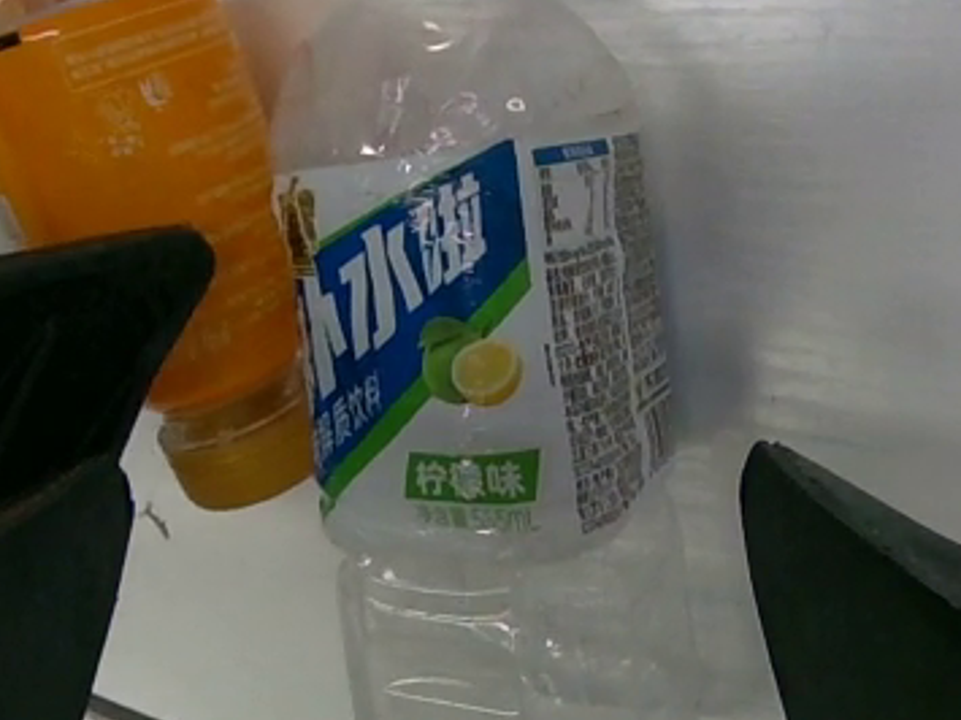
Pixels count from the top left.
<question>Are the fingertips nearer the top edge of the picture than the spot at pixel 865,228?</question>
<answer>no</answer>
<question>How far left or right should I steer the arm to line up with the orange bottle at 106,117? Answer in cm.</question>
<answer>left 6.5 centimetres</answer>
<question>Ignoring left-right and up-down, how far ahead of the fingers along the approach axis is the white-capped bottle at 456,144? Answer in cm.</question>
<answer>approximately 5.2 centimetres</answer>
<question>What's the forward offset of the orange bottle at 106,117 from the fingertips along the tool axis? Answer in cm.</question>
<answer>approximately 8.5 centimetres</answer>
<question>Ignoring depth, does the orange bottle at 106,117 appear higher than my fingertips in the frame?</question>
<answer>yes</answer>
